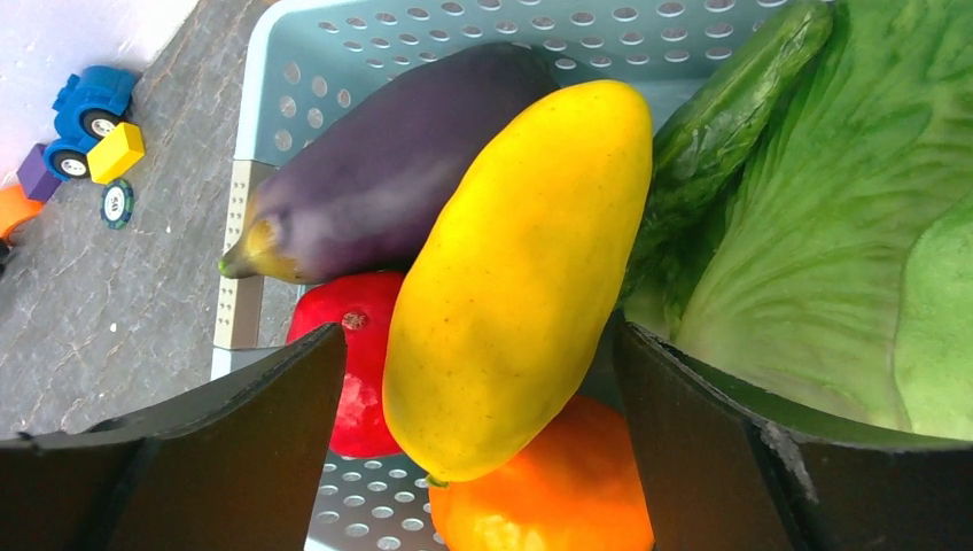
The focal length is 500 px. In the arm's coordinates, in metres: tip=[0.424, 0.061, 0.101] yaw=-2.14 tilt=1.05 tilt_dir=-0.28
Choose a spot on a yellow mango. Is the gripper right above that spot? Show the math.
Yellow mango: at (512, 286)
Where the gripper would land: (478, 332)
Offset right in the image ≈ 0.022 m
Offset up in the image ≈ 0.012 m
Image right, in the arm's axes = (cos(yaw), sin(yaw)) = (cos(-2.14), sin(-2.14)) = (-0.539, -0.842)
Image up, in the arm's axes = (-sin(yaw), cos(yaw)) = (0.842, -0.539)
Move = offset right × image right + offset up × image up = 0.022 × (-0.539, -0.842) + 0.012 × (0.842, -0.539) = (-0.002, -0.025) m
Goal = tip + move = (0.424, 0.061) + (-0.002, -0.025) = (0.422, 0.036) m
Length of the move = √((-0.002)² + (-0.025)²) = 0.025 m
Lined up (within 0.02 m)? 0.025 ≥ 0.02, so no
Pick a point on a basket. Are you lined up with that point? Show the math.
Basket: at (333, 46)
Where the gripper would land: (478, 332)
Offset right in the image ≈ -0.080 m
Offset up in the image ≈ 0.122 m
Image right, in the arm's axes = (cos(yaw), sin(yaw)) = (cos(-2.14), sin(-2.14)) = (-0.539, -0.842)
Image up, in the arm's axes = (-sin(yaw), cos(yaw)) = (0.842, -0.539)
Move = offset right × image right + offset up × image up = -0.080 × (-0.539, -0.842) + 0.122 × (0.842, -0.539) = (0.146, 0.002) m
Goal = tip + move = (0.424, 0.061) + (0.146, 0.002) = (0.570, 0.063) m
Length of the move = √(0.146² + 0.002²) = 0.146 m
Lined up (within 0.02 m)? 0.146 ≥ 0.02, so no
